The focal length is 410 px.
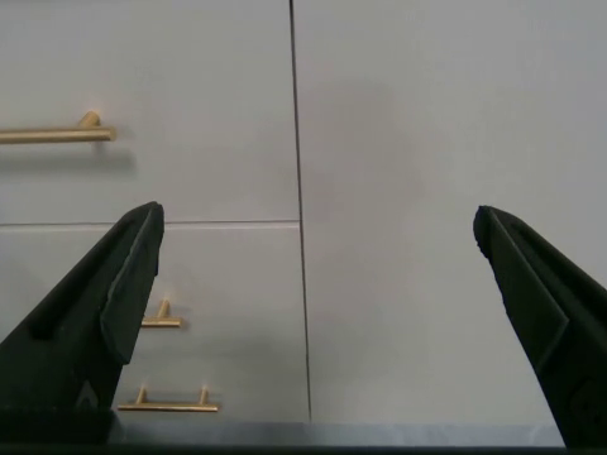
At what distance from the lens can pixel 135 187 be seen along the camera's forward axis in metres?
0.291

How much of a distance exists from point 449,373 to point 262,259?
0.270 meters

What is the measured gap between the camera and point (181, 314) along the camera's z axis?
1.301 ft

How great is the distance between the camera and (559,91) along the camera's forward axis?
237mm

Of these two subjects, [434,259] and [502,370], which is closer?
[434,259]

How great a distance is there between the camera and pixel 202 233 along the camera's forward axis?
0.321m

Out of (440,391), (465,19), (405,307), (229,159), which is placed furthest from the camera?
(440,391)

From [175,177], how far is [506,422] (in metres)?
0.536

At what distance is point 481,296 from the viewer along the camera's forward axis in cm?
36.9

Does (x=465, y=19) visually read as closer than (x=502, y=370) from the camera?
Yes

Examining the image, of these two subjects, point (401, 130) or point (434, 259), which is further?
point (434, 259)

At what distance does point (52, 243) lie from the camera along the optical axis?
1.094 feet

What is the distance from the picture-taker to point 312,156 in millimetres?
272

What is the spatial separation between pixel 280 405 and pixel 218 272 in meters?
0.264

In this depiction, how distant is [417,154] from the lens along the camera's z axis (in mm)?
270

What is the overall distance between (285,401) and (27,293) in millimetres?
321

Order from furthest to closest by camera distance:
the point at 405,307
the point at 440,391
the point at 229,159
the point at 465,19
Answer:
the point at 440,391 → the point at 405,307 → the point at 229,159 → the point at 465,19

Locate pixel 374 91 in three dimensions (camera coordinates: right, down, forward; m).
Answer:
(0.041, -0.078, 0.238)

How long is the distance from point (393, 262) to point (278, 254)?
9.5cm

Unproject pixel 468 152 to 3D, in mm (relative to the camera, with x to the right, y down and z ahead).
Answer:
(106, -48, 267)

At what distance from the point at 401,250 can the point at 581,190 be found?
13.0cm

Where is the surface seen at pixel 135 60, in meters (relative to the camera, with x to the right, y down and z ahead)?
(-0.094, -0.094, 0.226)

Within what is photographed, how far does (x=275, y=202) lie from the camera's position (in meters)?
0.300
